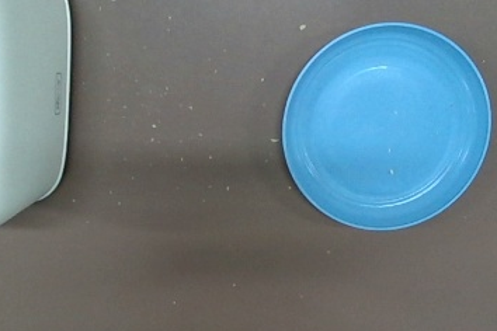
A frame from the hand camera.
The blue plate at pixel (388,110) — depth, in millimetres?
529 millimetres
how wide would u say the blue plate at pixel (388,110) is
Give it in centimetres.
19.8 centimetres
